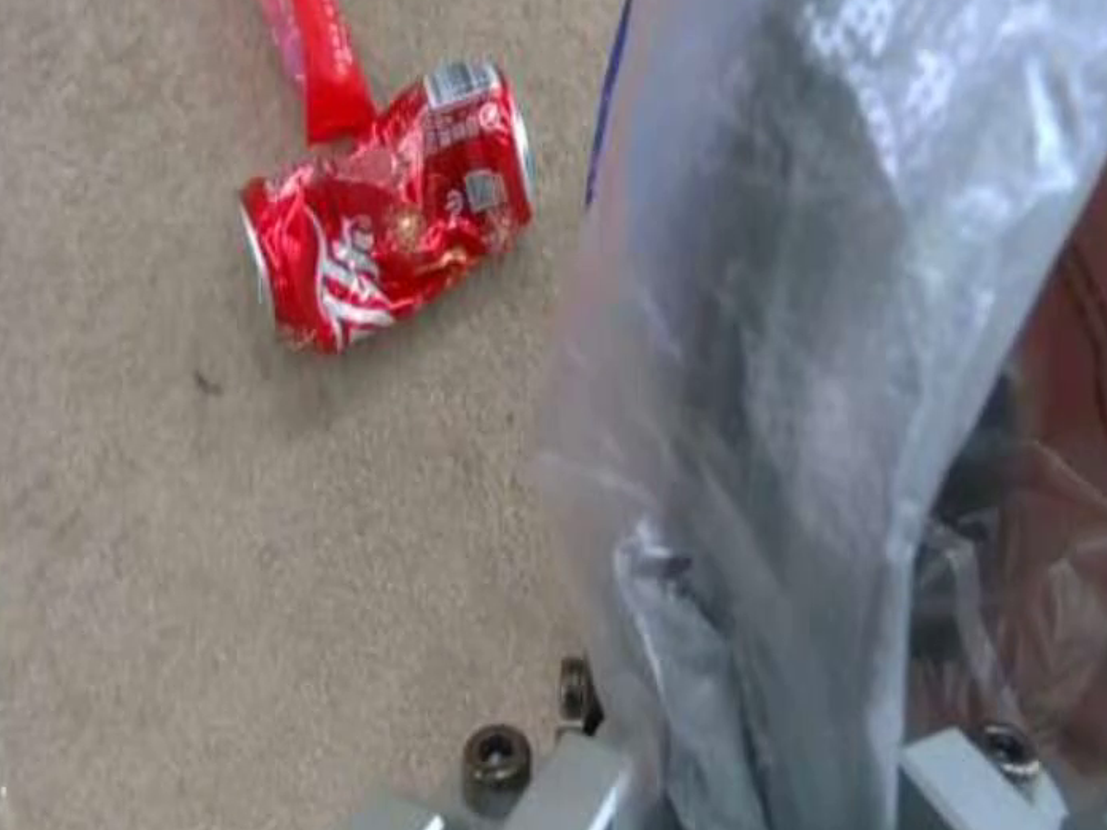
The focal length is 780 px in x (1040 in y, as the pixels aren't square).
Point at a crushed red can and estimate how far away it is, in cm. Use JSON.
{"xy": [366, 231], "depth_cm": 35.0}
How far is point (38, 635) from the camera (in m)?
0.324
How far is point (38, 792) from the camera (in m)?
0.322
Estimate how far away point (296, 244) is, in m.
0.332
